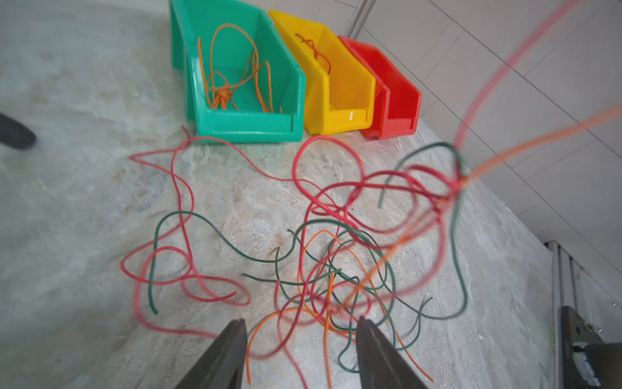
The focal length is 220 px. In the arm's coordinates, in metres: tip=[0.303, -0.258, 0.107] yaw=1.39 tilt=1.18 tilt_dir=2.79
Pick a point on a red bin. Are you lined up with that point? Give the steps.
Red bin: pixel (398, 95)
Where the gripper would land if it went straight down: (256, 353)
Error right in the image ≈ 0.209 m
Error up in the image ≈ 0.391 m
Image right, in the arm's axes = (cos(yaw), sin(yaw)) = (cos(1.39), sin(1.39)) = (0.180, 0.984)
Image up, in the arm's axes = (-sin(yaw), cos(yaw)) = (-0.984, 0.180)
Move = error right · image right + error up · image up = 0.209 · (0.180, 0.984) + 0.391 · (-0.984, 0.180) = (-0.347, 0.276) m
Target = tip + move = (0.303, -0.258) + (-0.347, 0.276) = (-0.044, 0.018) m
Distance to move = √((-0.347)² + 0.276²) = 0.443 m
Lined up (within 0.02 m)? 0.443 ≥ 0.02, so no
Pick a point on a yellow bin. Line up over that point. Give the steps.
Yellow bin: pixel (340, 98)
Where the gripper would land if it went straight down: (256, 353)
Error right in the image ≈ 0.093 m
Error up in the image ≈ 0.351 m
Image right, in the arm's axes = (cos(yaw), sin(yaw)) = (cos(1.39), sin(1.39)) = (0.180, 0.984)
Image up, in the arm's axes = (-sin(yaw), cos(yaw)) = (-0.984, 0.180)
Move = error right · image right + error up · image up = 0.093 · (0.180, 0.984) + 0.351 · (-0.984, 0.180) = (-0.329, 0.155) m
Target = tip + move = (0.303, -0.258) + (-0.329, 0.155) = (-0.026, -0.103) m
Distance to move = √((-0.329)² + 0.155²) = 0.364 m
Lined up already (within 0.02 m)? 0.364 ≥ 0.02, so no
